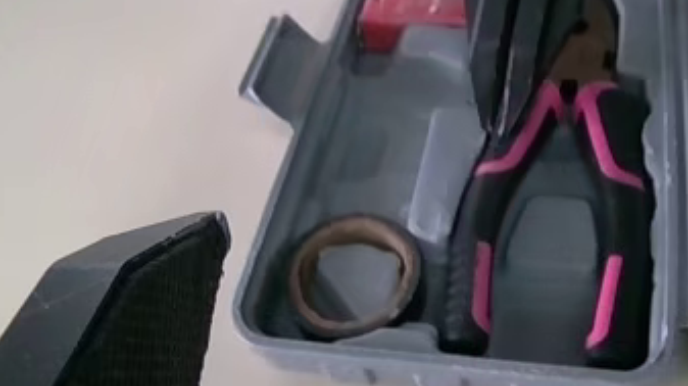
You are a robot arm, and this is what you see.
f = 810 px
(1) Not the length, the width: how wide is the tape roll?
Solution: In reality, the tape roll is 39 mm wide.
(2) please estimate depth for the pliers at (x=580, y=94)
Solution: The pliers at (x=580, y=94) appears at a camera distance of 260 mm.
